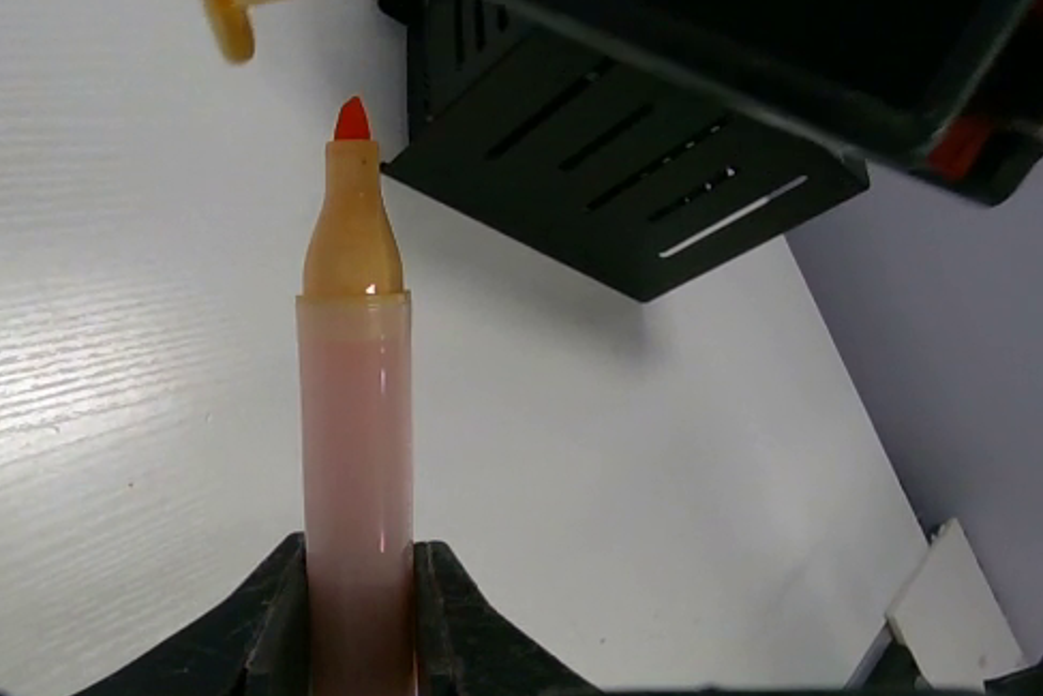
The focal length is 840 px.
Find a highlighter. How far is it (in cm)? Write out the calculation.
Pixel: (354, 300)
Edges: (302, 460), (409, 458)
Size in the image = sqrt((409 - 302)^2 + (460 - 458)^2) = 107 px
True size ≈ 1.5 cm
Distance = focal length * true size / size in the image = 840 * 1.5 / 107 = 11.8 cm
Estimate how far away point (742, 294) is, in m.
0.57
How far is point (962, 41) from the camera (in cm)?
6.8
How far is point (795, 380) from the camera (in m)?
0.58
